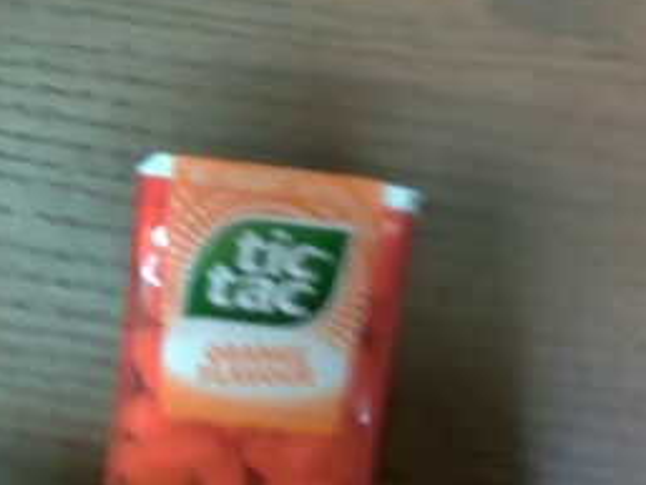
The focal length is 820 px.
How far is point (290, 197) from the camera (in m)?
0.108
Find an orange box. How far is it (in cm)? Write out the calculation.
Pixel: (272, 245)
Edges: (119, 378), (384, 407)
Span in pixels = √((384 − 119)² + (407 − 378)²) = 267 px
Physical span ≈ 3.7 cm
Depth = focal length × physical span / span in pixels = 820 × 3.7 / 267 = 11.4 cm
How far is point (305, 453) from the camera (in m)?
0.111
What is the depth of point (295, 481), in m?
0.111
